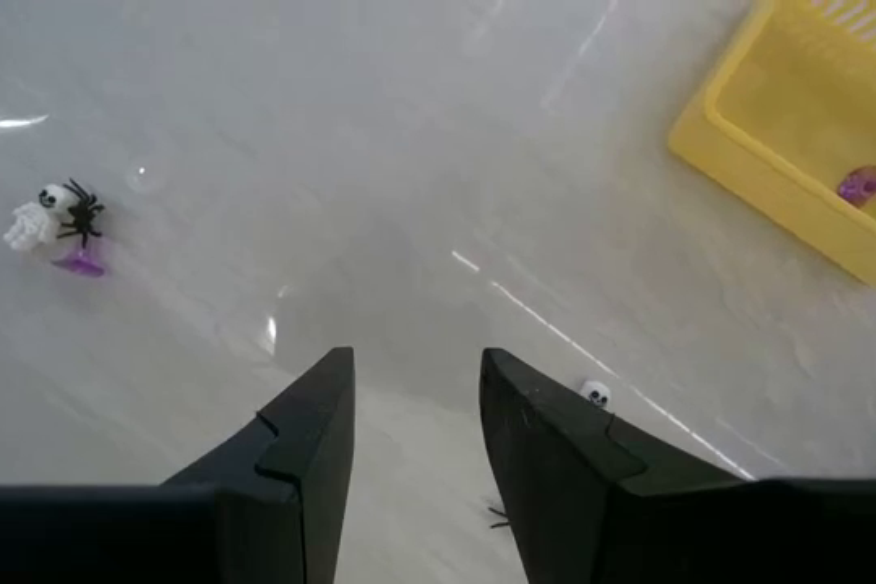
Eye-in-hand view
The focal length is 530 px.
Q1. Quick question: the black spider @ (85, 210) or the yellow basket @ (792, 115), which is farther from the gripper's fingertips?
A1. The yellow basket

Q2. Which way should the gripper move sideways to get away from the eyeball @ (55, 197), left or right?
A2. Right

